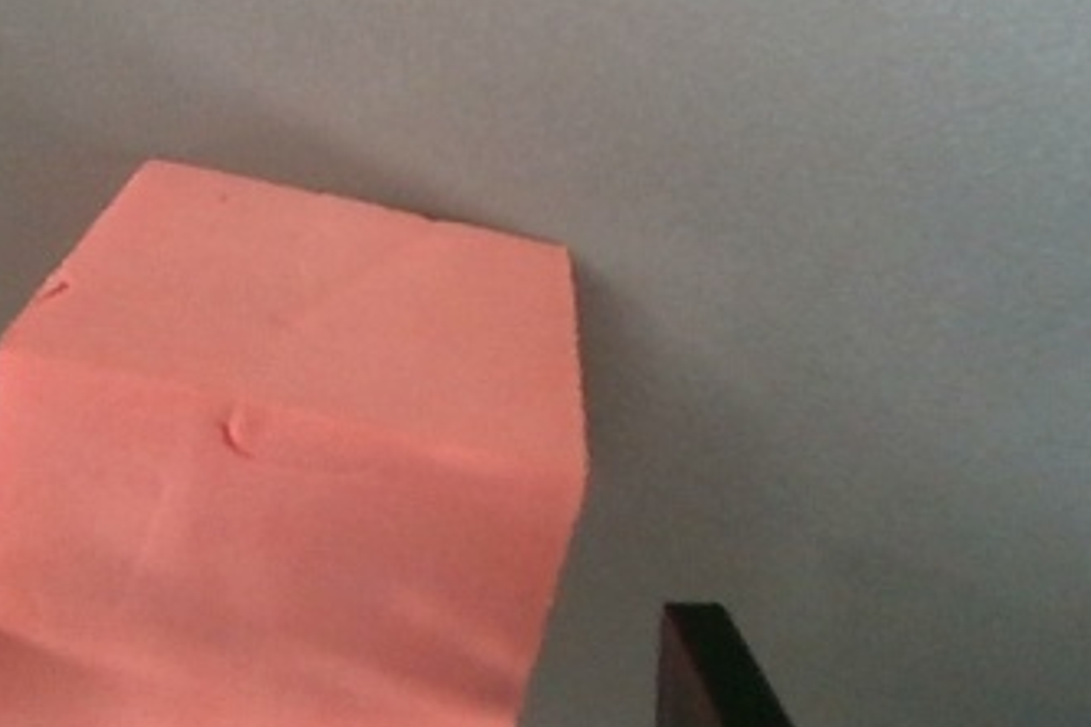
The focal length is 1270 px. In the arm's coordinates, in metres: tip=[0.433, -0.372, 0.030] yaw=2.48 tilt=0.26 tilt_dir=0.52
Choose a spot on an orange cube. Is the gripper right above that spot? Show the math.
Orange cube: at (276, 515)
Where the gripper would land: (287, 664)
Gap right in the image ≈ 0.005 m
Gap up in the image ≈ 0.041 m
Image right, in the arm's axes = (cos(yaw), sin(yaw)) = (cos(2.48), sin(2.48)) = (-0.789, 0.614)
Image up, in the arm's axes = (-sin(yaw), cos(yaw)) = (-0.614, -0.789)
Move = gap right * image right + gap up * image up = 0.005 * (-0.789, 0.614) + 0.041 * (-0.614, -0.789) = (-0.029, -0.029) m
Goal = tip + move = (0.433, -0.372) + (-0.029, -0.029) = (0.404, -0.401) m
Length of the move = sqrt((-0.029)^2 + (-0.029)^2) = 0.041 m
Lined up (within 0.02 m)? 0.041 >= 0.02, so no
